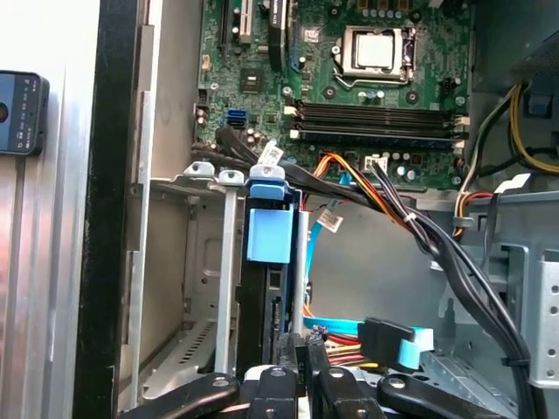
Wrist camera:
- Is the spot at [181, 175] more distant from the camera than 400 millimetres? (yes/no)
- No.
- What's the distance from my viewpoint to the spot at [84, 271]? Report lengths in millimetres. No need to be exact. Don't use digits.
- One hundred fifty-five millimetres.
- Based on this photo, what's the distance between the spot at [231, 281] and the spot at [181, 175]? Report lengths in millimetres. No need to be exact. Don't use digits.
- Fifty-nine millimetres.
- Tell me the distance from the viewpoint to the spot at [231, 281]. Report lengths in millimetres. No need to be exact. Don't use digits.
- One hundred seventy-six millimetres.
